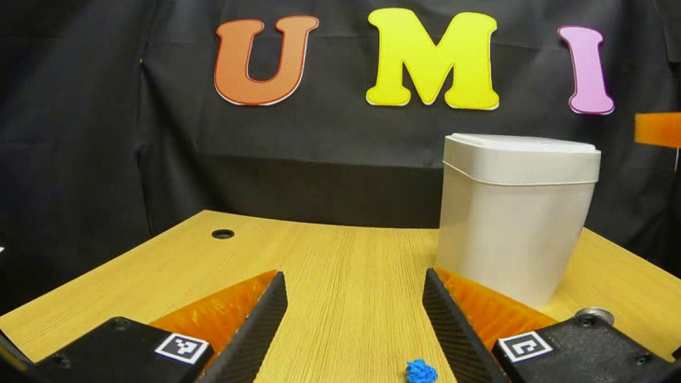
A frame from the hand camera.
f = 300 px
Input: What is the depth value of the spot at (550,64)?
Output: about 52.9 centimeters
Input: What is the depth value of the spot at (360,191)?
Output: about 67.9 centimeters
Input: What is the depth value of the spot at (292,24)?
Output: about 62.6 centimeters
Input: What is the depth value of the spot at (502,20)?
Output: about 54.0 centimeters
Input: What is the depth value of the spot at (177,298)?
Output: about 34.7 centimeters
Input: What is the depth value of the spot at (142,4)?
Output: about 56.9 centimeters
